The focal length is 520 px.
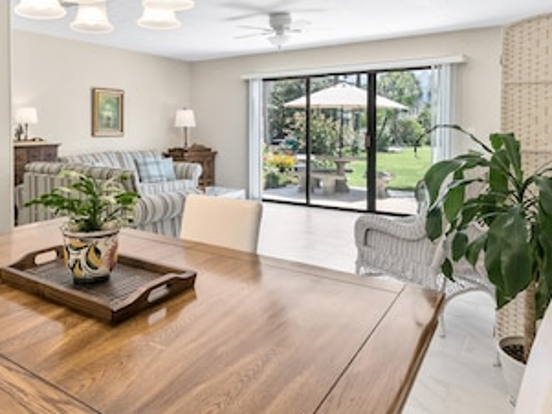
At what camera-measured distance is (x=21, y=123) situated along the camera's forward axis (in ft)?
19.2

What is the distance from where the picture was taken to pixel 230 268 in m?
1.86

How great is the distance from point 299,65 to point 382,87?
1.22 m

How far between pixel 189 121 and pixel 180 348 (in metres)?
7.42

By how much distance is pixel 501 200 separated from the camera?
2.57 meters

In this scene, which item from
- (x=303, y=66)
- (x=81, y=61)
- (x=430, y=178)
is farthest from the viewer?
(x=303, y=66)

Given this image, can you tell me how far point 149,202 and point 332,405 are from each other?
3.79 meters

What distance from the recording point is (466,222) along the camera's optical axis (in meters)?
2.52

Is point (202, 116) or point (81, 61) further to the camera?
point (202, 116)

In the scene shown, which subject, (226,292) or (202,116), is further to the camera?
(202,116)

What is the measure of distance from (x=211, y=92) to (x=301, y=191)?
223 centimetres

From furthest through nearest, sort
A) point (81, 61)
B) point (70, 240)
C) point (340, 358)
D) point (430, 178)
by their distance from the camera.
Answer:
point (81, 61) → point (430, 178) → point (70, 240) → point (340, 358)

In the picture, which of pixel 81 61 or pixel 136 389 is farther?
pixel 81 61

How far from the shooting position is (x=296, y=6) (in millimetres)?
5239

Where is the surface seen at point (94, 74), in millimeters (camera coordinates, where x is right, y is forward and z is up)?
(-2554, 7046, 1868)

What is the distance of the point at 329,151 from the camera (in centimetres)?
828

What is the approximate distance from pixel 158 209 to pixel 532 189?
288 cm

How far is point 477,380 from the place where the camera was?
289 cm

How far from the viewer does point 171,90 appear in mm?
8532

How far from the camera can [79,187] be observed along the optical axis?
58.5 inches

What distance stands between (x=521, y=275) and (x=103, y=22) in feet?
6.50

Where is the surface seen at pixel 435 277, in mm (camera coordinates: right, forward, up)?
(924, 3421, -436)

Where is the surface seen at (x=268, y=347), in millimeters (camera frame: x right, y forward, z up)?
(-24, 1220, -326)
